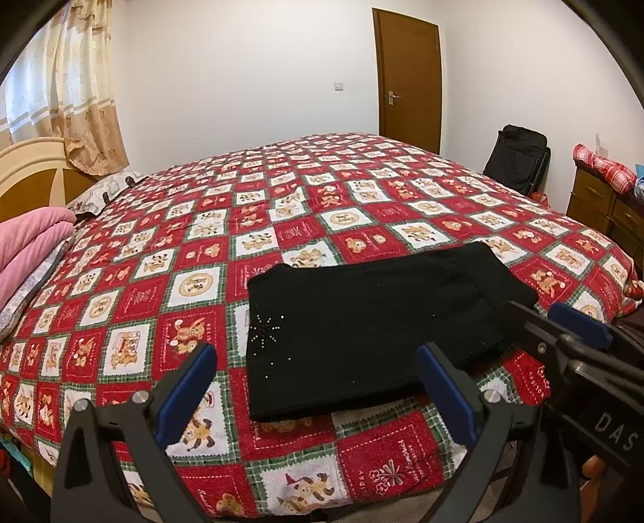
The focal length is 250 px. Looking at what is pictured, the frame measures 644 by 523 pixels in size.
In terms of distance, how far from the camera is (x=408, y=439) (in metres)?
0.16

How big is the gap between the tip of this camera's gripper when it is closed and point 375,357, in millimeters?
86

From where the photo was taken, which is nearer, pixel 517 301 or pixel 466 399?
pixel 466 399

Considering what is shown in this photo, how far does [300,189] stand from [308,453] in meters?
0.54

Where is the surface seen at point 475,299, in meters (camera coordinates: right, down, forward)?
(0.161, 0.025, 0.209)

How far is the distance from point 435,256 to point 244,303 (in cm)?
23.6

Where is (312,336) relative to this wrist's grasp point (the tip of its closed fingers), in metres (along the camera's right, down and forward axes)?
(-0.002, 0.021, 0.087)

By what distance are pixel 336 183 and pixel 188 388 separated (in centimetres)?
59.5

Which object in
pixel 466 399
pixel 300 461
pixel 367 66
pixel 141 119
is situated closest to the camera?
pixel 466 399

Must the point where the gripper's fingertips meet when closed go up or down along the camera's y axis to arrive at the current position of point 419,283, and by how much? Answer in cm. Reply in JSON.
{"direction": "up", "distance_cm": 2.5}

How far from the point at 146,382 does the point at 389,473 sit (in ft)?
0.84

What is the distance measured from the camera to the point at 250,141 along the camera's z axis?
1991 millimetres

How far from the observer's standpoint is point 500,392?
16.2cm

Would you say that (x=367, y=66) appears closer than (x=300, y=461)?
No

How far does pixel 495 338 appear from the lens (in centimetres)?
17.4

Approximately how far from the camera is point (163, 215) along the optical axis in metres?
0.56

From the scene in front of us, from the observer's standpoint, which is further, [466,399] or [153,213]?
[153,213]

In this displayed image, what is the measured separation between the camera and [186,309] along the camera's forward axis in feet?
0.94

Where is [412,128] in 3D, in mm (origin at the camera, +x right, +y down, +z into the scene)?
(1099, -1644, 2265)

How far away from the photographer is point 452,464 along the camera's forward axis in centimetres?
13.7

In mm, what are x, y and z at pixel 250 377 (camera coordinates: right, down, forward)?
(-57, 92, 202)

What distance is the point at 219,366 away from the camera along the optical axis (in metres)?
0.23

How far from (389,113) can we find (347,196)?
7.660 feet

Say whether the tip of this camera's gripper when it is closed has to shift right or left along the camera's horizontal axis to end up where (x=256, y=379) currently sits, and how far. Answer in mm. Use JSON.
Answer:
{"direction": "left", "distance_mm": 52}

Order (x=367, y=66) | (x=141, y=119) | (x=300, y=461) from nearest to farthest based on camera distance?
(x=300, y=461) < (x=141, y=119) < (x=367, y=66)

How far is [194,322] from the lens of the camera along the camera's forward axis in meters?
0.27

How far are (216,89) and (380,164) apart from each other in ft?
6.17
